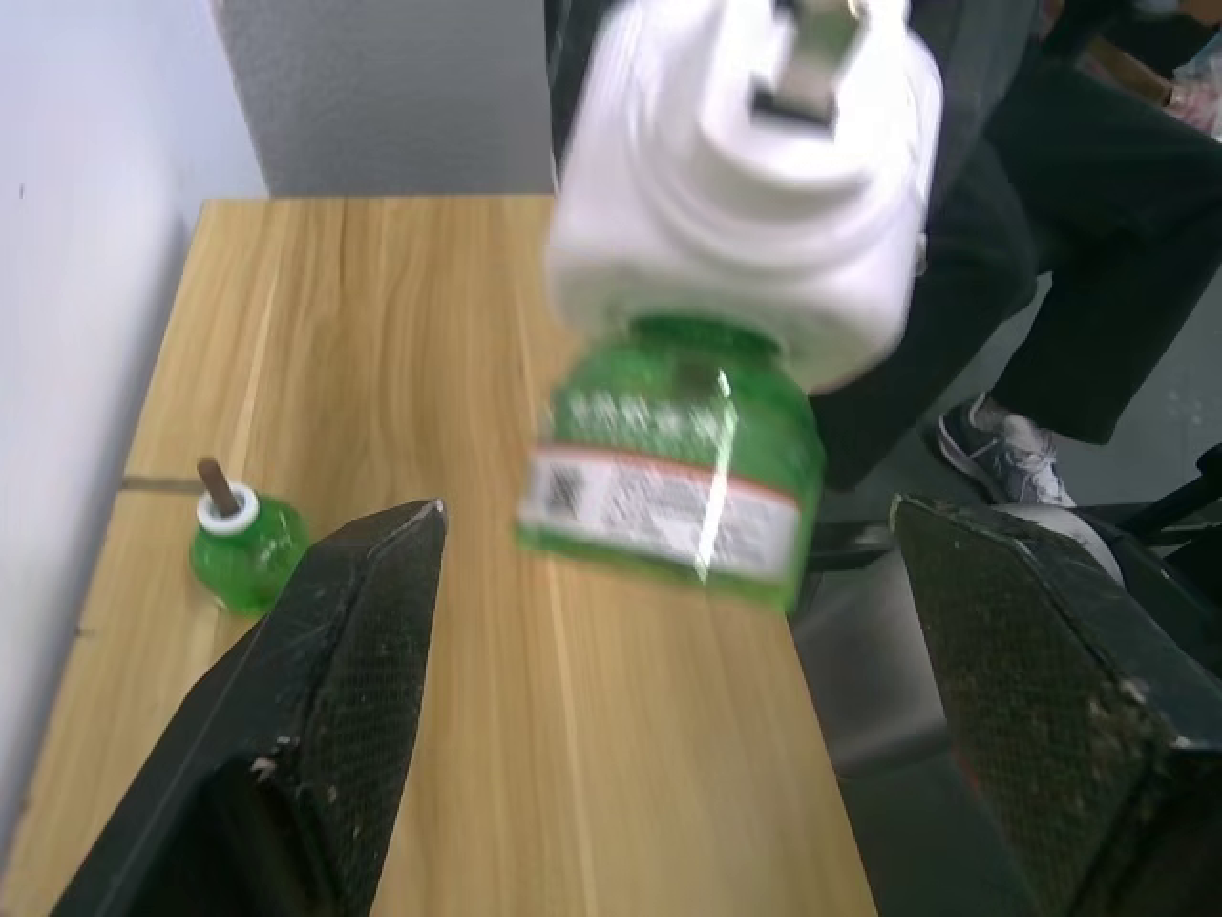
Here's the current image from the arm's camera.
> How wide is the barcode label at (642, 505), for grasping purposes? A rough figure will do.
11 mm
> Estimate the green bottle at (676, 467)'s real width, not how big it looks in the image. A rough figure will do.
36 mm
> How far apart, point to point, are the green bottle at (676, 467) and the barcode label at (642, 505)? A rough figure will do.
6 mm
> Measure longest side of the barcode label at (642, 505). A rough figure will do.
34 mm
